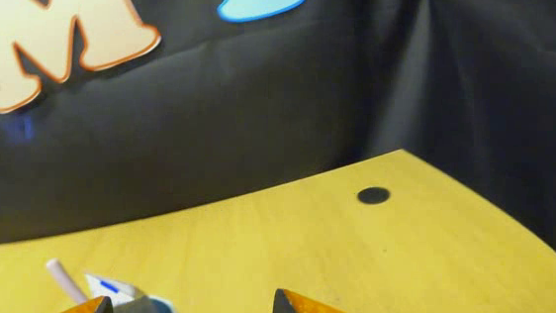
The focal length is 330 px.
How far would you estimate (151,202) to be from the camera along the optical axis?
1.887 feet

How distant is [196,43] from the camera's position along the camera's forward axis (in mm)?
524

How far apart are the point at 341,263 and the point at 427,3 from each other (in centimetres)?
63.9

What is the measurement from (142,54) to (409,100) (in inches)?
21.21

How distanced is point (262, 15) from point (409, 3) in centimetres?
33.9

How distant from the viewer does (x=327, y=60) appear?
0.578 m

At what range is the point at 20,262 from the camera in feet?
1.434

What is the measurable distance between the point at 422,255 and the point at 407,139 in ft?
1.251

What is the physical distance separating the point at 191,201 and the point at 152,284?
0.811 ft

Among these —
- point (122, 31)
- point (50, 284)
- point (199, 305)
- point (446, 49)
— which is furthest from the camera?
point (446, 49)

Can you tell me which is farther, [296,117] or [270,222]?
[296,117]

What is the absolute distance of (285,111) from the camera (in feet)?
1.922

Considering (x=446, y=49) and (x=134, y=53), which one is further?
(x=446, y=49)

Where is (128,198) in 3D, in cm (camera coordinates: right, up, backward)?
(-28.6, -9.4, -56.2)

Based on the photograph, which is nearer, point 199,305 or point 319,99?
point 199,305

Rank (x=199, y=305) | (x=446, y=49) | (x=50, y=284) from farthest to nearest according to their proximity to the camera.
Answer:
(x=446, y=49), (x=50, y=284), (x=199, y=305)

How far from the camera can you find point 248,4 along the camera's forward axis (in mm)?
525

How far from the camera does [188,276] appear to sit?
0.376 metres

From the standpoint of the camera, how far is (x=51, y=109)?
18.73 inches

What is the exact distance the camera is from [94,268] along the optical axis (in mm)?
409

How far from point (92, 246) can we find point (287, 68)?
51.0 cm

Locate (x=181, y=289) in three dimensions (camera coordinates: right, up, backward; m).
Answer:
(-0.110, -0.187, -0.349)

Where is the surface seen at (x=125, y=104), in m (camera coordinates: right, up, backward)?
(-0.267, 0.108, -0.514)
